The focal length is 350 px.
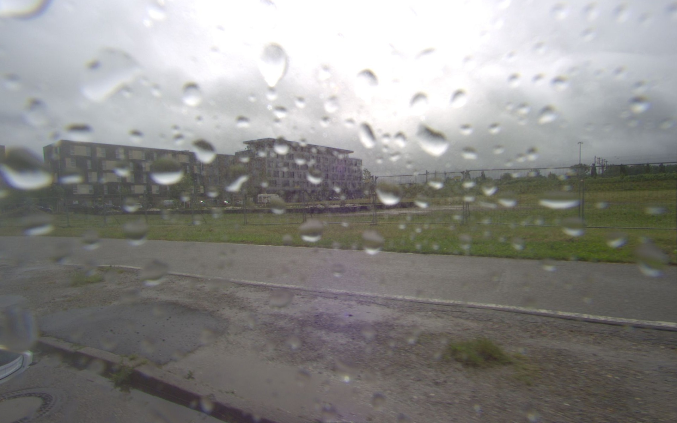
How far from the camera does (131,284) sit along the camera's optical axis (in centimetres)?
617

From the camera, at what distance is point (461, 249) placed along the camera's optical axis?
24.6ft

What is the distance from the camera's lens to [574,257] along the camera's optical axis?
251 inches

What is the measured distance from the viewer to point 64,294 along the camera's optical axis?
18.8 ft

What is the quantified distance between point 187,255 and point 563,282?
7.96 m

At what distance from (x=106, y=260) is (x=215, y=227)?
678cm

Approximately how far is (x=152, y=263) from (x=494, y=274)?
705cm

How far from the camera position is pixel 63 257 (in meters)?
9.46

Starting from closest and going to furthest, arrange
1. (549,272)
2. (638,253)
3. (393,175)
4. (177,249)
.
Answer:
(549,272) < (638,253) < (177,249) < (393,175)

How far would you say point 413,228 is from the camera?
11.6 meters

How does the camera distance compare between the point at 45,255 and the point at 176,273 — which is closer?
the point at 176,273

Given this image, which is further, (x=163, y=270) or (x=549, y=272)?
(x=163, y=270)

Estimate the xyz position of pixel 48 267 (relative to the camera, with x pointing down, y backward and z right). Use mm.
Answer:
(1123, -8207, -6879)

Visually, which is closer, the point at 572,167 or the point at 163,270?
the point at 163,270

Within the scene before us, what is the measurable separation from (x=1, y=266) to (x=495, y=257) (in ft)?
37.6

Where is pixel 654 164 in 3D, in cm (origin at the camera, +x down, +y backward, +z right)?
(-146, -992, 904)

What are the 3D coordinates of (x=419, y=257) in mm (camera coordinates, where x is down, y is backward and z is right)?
(806, -7296, 1689)

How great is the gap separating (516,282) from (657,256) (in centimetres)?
307

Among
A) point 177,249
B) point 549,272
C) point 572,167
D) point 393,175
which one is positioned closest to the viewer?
point 549,272

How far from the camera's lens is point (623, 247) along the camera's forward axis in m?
6.91

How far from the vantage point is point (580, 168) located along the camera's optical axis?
10.8 meters

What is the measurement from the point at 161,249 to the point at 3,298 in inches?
166

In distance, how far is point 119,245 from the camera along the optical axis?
427 inches
